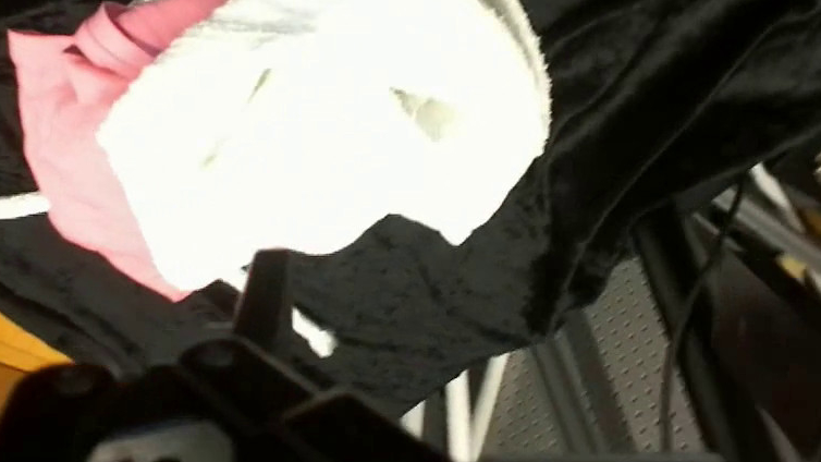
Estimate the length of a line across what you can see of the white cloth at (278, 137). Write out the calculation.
Physical size ~ 21.4 cm
Opposite edges: (134, 213), (522, 10)
Apparent size = sqrt((522 - 134)**2 + (213 - 10)**2) = 438 px
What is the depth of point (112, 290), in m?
0.536
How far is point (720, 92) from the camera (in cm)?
42.6
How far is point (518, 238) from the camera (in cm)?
49.8
